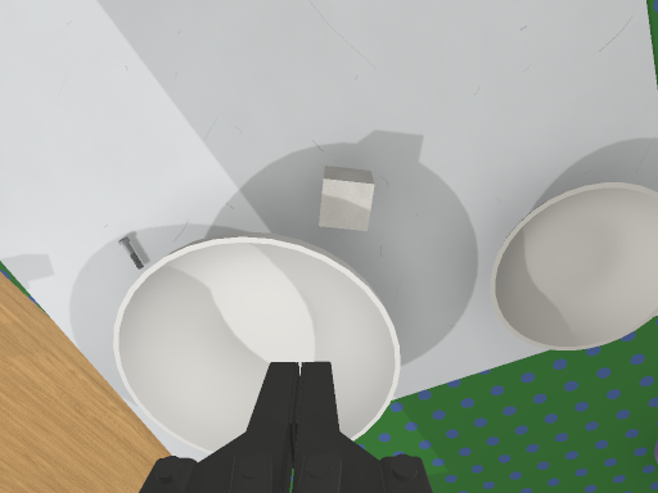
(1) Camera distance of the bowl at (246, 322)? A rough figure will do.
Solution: Looks like 28 cm.
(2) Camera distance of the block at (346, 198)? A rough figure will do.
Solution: Looks like 22 cm.
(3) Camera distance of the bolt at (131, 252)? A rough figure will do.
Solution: Looks like 26 cm.
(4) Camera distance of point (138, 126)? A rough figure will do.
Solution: Looks like 23 cm.
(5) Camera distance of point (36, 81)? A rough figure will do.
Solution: Looks like 23 cm.
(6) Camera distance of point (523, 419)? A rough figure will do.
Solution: Looks like 32 cm.
